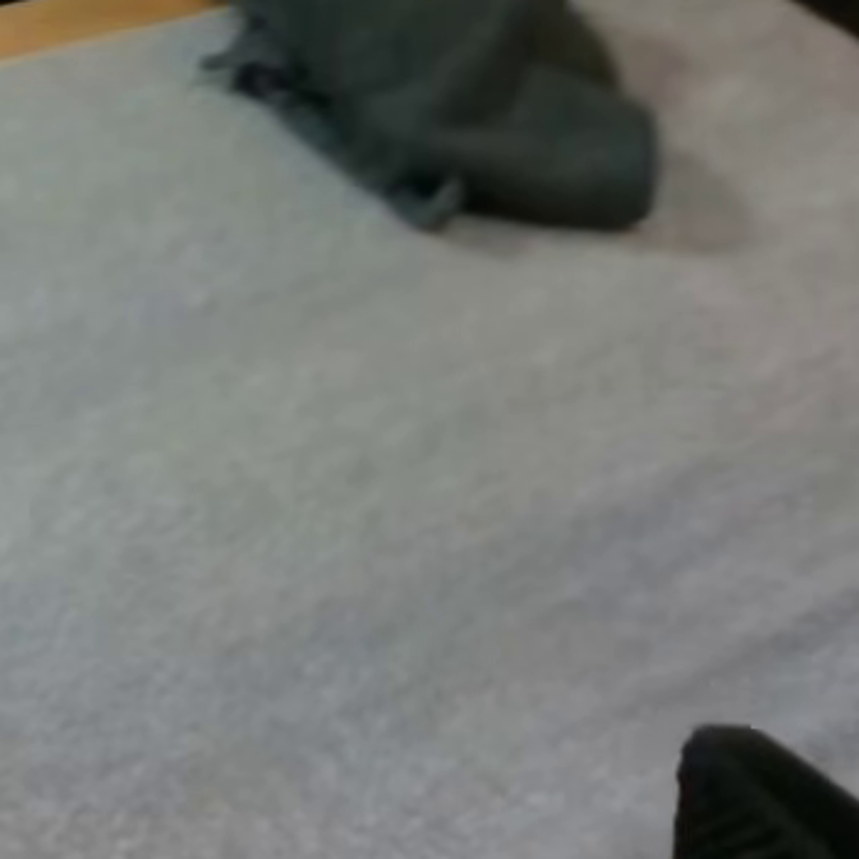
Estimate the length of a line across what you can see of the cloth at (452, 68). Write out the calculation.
True size ≈ 19.0 cm
Edges: (209, 68), (614, 68)
Size in the image = 614 − 209 = 405 px
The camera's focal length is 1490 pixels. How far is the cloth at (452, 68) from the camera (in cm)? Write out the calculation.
Depth = focal length × true size ÷ size in the image = 1490 × 19.0 ÷ 405 = 69.9 cm
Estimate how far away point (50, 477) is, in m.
0.521
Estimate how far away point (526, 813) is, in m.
0.432
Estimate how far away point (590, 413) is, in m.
0.558
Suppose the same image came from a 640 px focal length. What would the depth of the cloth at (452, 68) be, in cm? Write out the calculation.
Depth = focal length × true size ÷ size in the image = 640 × 19.0 ÷ 405 = 30.0 cm
